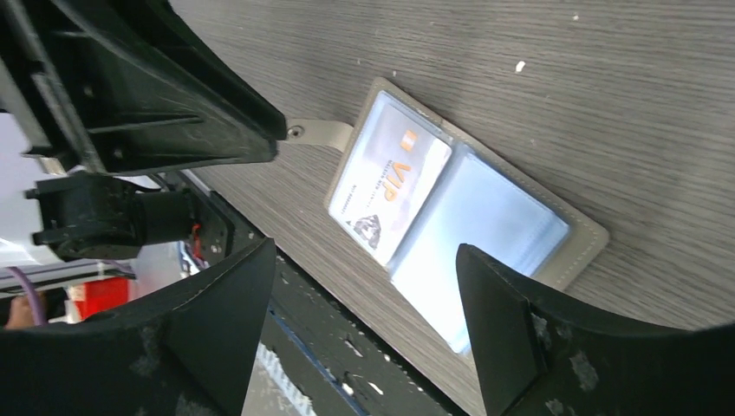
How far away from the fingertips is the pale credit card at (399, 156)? 9.1 cm
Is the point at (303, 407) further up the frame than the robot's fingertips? no
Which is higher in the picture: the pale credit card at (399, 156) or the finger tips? the pale credit card at (399, 156)
